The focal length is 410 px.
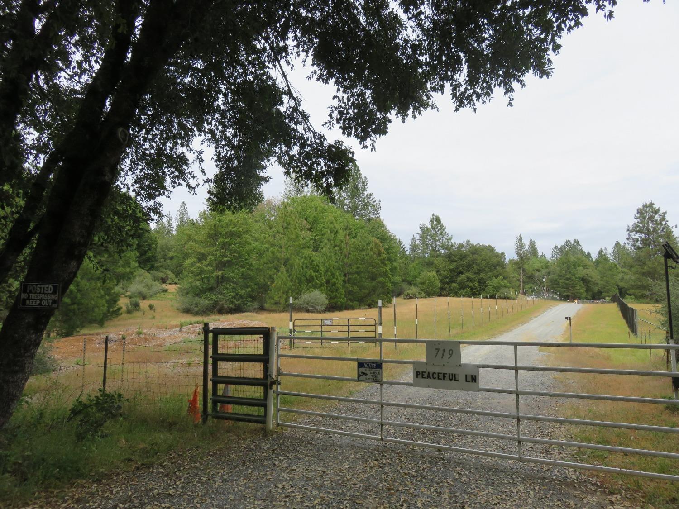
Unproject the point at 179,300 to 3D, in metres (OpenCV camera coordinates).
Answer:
(-16.06, 4.58, 40.88)

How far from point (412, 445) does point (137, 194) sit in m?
6.49

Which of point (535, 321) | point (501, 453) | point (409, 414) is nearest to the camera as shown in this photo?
point (501, 453)

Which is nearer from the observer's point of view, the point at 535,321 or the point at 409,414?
the point at 409,414

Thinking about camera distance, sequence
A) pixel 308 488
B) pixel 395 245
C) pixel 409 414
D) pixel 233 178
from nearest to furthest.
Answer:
pixel 308 488, pixel 409 414, pixel 233 178, pixel 395 245

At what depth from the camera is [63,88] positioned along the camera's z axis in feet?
22.9

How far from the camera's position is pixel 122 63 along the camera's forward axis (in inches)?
210

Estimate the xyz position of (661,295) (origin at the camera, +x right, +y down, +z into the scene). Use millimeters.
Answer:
(11569, 1465, 14688)

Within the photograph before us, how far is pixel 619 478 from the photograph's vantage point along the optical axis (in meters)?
4.12

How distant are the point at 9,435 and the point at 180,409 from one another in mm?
2240

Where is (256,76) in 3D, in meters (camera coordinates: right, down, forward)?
(-1.66, -3.55, 8.16)

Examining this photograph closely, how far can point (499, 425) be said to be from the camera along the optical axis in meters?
6.14

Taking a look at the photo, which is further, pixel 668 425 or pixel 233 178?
pixel 233 178

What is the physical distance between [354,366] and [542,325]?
80.8 ft

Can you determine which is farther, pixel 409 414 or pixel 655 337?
pixel 655 337

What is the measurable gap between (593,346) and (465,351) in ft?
39.7

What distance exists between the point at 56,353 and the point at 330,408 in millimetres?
15833

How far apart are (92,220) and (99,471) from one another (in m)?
2.80

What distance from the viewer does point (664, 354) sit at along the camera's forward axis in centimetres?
1137

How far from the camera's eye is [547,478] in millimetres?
4172

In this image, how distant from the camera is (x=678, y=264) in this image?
8.96 metres

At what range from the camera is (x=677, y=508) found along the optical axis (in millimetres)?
3455

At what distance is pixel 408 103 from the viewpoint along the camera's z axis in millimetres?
7754
